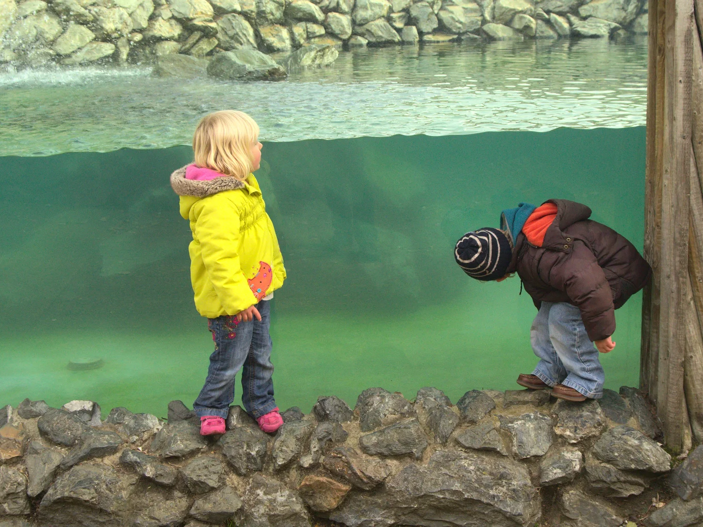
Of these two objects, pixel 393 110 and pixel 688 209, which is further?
pixel 393 110

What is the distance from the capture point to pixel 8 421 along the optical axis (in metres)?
3.11

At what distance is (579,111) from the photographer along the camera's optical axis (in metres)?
6.22

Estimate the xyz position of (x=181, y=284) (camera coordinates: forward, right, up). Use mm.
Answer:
(5291, -1356, -171)

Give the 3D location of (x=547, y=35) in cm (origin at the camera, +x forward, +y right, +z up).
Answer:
(697, 210, 244)

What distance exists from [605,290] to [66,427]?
7.68ft

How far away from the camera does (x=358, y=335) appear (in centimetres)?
486

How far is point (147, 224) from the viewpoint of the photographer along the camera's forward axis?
5165 mm

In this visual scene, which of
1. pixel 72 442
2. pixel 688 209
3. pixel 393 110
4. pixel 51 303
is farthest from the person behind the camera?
pixel 393 110

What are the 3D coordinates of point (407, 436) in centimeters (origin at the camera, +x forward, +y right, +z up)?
(269, 23, -71)

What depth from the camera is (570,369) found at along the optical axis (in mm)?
2690

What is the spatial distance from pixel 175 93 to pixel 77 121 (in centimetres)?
93

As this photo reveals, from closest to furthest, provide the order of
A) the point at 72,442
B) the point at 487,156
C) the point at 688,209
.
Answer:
1. the point at 688,209
2. the point at 72,442
3. the point at 487,156

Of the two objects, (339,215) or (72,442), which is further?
(339,215)

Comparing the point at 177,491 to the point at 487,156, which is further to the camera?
the point at 487,156

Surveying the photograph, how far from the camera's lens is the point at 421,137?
6.43 metres

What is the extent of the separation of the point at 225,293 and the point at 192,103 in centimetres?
406

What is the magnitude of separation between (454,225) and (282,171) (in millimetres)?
1590

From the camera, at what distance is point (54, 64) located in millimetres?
6777

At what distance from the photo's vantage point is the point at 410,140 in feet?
21.7

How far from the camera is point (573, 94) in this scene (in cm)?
653

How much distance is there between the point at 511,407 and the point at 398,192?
3632 mm

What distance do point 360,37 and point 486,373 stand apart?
12.1ft
